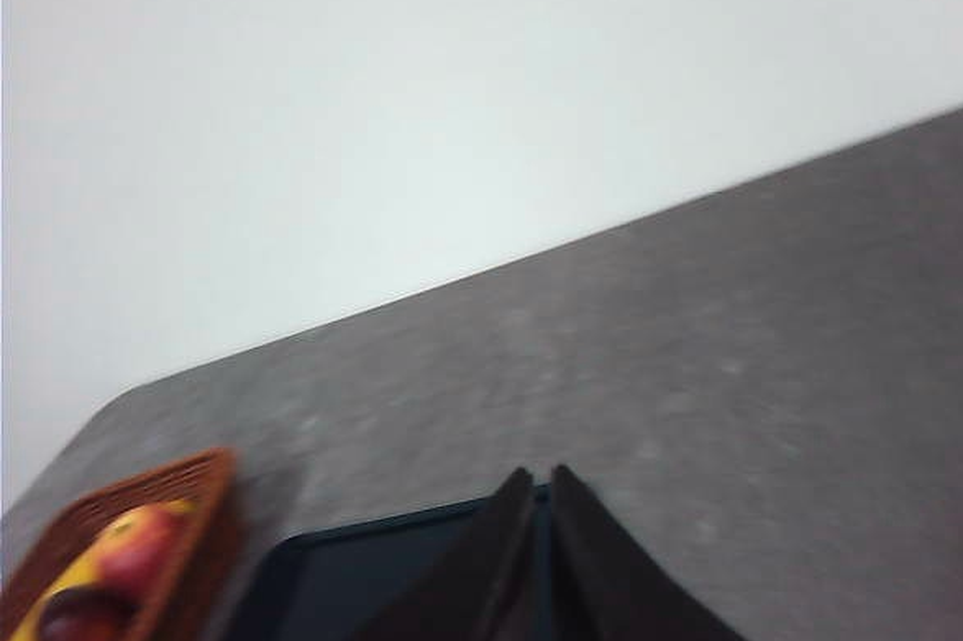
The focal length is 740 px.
The black tray @ (346, 595), left or right of the fingertips, and how much? Give it in mm.

left: 128

What is the remaining forward travel for the fingers to reach the black tray @ (346, 595)? Give it in mm. Number only.

290

What vertical offset, in the gripper frame, lies between the black tray @ (346, 595) and the gripper's approach axis? Give it in mm.

down: 283

